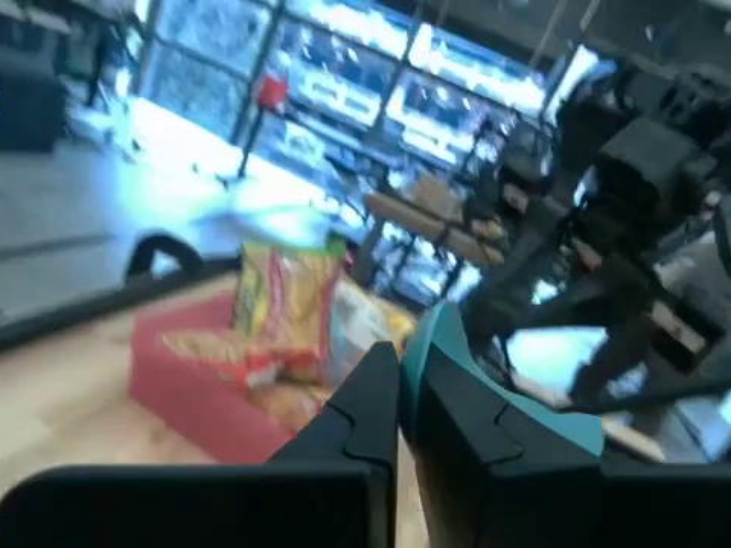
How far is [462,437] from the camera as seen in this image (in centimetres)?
6.5

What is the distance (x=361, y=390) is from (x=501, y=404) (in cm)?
2.2

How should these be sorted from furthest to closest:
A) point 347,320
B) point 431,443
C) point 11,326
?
point 347,320 → point 11,326 → point 431,443

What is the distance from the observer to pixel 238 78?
4.537 meters

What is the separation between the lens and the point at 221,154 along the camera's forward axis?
4624 mm

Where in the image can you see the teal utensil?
(457,358)

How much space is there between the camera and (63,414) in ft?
1.228

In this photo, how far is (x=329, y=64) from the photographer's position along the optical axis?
432.7cm

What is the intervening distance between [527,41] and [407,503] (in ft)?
13.842

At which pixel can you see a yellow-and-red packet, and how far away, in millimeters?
(282, 305), 476 millimeters

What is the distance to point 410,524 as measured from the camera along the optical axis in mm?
422

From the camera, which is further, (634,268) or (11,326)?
(11,326)

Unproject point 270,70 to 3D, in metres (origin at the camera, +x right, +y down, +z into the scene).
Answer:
(-0.861, -1.838, 4.457)

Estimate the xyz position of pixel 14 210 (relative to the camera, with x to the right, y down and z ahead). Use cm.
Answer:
(-176.5, -31.8, 244.5)

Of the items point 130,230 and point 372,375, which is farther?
point 130,230

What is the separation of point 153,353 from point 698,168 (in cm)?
39.6

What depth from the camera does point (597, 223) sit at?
0.323 metres

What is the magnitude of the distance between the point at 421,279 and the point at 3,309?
81.51 inches

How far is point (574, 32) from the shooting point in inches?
149.52
